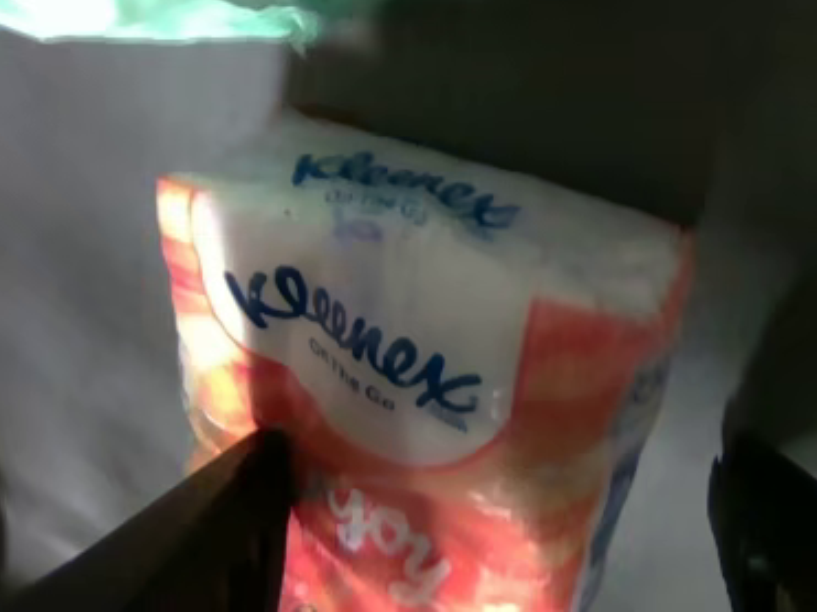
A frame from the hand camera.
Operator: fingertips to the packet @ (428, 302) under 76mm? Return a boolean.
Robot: True
